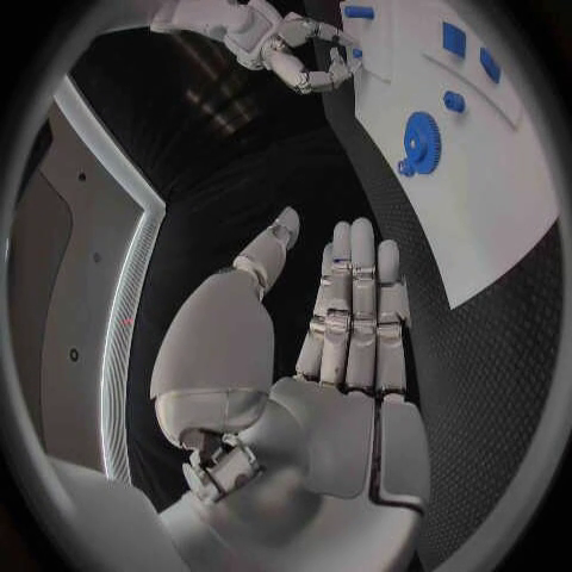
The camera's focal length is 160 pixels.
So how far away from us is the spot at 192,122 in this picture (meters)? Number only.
0.867
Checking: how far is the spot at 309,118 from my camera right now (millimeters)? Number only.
1005
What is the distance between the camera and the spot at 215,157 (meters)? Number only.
1.148
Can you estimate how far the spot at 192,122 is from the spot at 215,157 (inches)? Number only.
12.7
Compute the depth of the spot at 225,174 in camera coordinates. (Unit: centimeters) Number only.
118.0
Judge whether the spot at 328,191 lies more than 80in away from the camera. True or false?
False
